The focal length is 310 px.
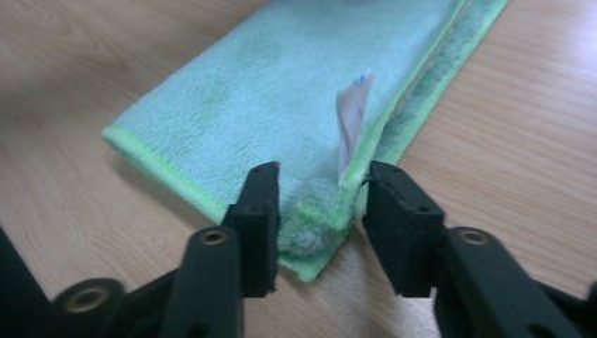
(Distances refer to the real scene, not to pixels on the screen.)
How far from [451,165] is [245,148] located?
0.288 ft

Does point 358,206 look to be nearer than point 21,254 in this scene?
Yes

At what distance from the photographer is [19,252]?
0.422ft

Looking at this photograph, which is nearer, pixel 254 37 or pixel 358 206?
pixel 358 206

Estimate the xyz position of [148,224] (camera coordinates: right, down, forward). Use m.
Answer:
(-0.063, 0.024, 0.130)

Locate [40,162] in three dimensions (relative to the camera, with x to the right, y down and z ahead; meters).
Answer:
(-0.134, -0.003, 0.157)

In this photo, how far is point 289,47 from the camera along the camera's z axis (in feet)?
0.578

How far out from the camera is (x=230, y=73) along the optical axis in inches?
6.43

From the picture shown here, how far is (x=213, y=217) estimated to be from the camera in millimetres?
109

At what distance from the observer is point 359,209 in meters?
0.100

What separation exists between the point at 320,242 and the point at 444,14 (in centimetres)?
16.4

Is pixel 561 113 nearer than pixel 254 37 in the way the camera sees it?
Yes

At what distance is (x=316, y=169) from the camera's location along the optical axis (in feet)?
0.375

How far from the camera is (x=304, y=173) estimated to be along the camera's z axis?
113mm

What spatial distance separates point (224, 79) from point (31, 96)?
13.2 cm

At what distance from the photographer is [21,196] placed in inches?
5.74

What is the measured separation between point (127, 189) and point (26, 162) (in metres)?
0.066

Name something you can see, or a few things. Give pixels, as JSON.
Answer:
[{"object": "white tag", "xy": [352, 119]}]
